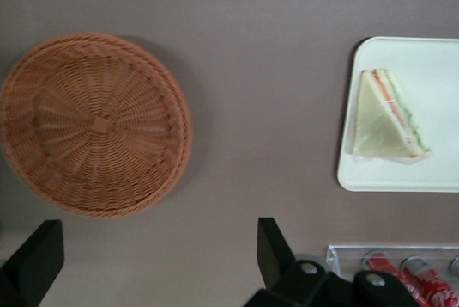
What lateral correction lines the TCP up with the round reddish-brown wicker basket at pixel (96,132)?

Left by 16.5 cm

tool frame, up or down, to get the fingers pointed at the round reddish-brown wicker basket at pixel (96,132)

Down

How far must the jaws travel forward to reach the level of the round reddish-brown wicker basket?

37.5 cm

